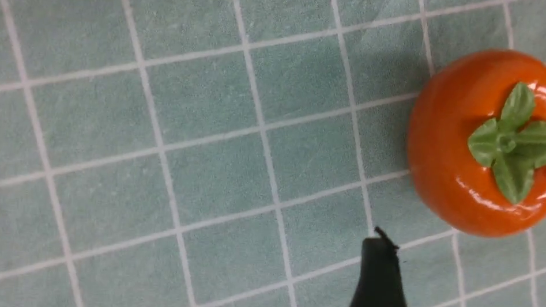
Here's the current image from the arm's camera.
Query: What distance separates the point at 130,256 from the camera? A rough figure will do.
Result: approx. 25 cm
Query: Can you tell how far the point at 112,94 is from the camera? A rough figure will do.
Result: approx. 24 cm
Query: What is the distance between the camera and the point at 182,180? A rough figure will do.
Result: approx. 25 cm
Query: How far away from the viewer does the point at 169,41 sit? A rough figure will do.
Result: approx. 24 cm
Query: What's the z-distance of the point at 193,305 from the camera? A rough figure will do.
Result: approx. 26 cm
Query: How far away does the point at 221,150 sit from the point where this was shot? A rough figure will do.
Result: approx. 25 cm
